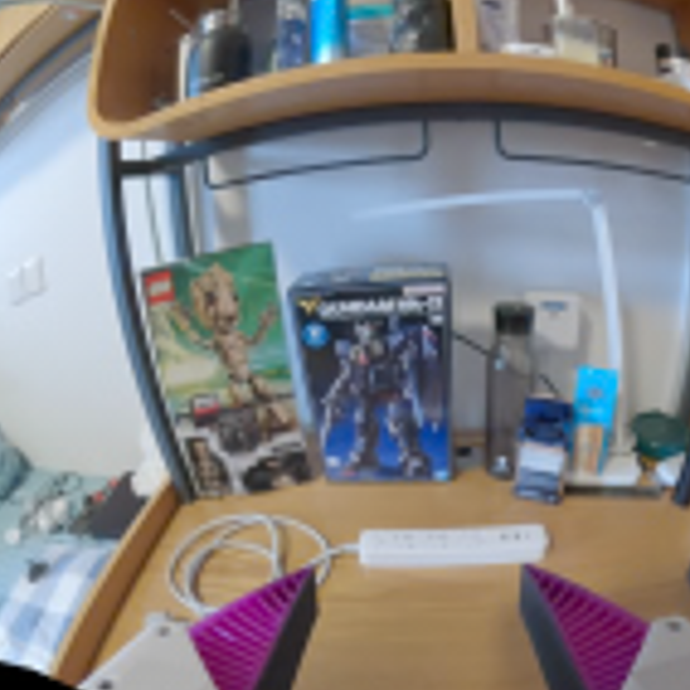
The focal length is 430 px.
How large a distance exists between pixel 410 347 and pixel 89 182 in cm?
75.7

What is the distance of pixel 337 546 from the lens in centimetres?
49.8

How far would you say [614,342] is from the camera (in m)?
0.49

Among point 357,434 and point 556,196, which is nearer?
point 556,196

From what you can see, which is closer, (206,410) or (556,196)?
(556,196)

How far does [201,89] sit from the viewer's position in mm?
379

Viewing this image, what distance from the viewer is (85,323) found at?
83.1 cm

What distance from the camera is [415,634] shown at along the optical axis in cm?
35.6

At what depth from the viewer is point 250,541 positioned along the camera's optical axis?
1.718 ft

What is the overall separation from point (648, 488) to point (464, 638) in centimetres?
36.7

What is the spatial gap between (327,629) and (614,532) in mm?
378

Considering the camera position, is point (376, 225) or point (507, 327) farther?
point (376, 225)

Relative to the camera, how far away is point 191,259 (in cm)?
54.1

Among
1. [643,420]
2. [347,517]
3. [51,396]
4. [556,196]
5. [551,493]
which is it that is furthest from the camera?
[51,396]

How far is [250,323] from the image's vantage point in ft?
1.86

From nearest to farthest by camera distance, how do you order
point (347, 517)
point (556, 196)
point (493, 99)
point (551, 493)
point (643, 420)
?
point (493, 99) < point (556, 196) < point (551, 493) < point (347, 517) < point (643, 420)

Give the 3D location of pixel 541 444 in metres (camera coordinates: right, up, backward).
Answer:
(0.245, -0.121, -0.481)

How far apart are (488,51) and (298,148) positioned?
0.35 metres

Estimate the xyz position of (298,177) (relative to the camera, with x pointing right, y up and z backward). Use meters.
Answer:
(-0.081, 0.272, -0.648)

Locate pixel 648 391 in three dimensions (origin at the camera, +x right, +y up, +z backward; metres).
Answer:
(0.560, -0.068, -0.642)

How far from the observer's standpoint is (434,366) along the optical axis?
0.52 metres

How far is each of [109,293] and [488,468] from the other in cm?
79.9

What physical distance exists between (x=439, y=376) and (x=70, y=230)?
0.84 m
